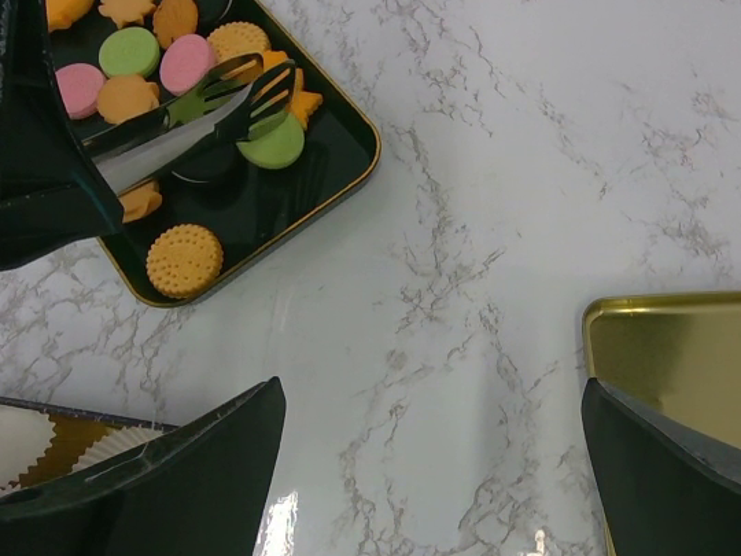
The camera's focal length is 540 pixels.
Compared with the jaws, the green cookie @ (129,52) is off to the left.
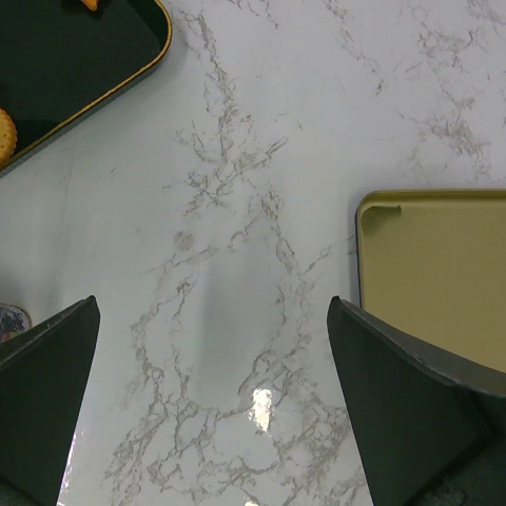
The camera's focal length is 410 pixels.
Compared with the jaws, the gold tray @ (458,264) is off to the right.
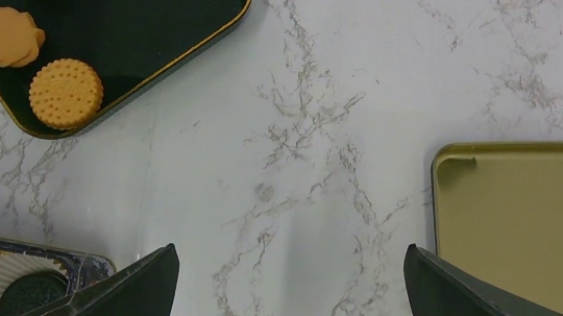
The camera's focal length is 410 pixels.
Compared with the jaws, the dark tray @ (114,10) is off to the left.
